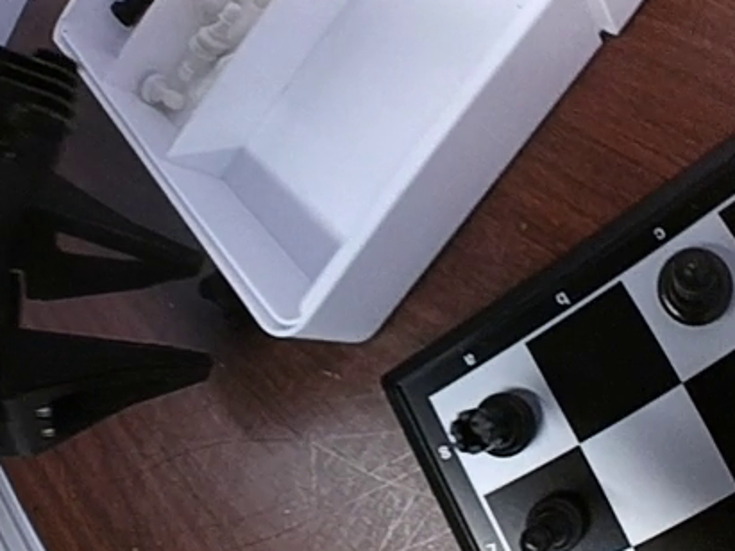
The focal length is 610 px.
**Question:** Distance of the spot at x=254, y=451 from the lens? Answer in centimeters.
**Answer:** 22.9 cm

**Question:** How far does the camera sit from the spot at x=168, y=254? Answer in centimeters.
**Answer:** 22.4 cm

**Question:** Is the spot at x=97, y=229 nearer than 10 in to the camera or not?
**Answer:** yes

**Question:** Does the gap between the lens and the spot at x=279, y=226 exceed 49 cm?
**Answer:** no

